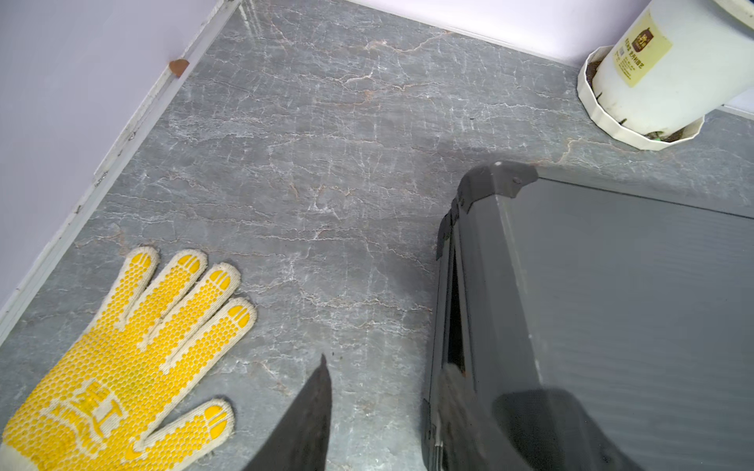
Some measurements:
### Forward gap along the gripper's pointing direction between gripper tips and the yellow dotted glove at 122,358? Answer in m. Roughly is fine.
0.09 m

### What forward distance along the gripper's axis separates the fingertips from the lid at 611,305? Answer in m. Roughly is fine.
0.05 m

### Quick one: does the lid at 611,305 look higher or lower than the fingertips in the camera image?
Higher

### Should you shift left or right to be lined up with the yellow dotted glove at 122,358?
Left

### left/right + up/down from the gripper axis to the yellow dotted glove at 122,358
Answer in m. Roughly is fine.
Left by 0.21 m, down by 0.10 m

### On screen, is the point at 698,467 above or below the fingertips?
Below

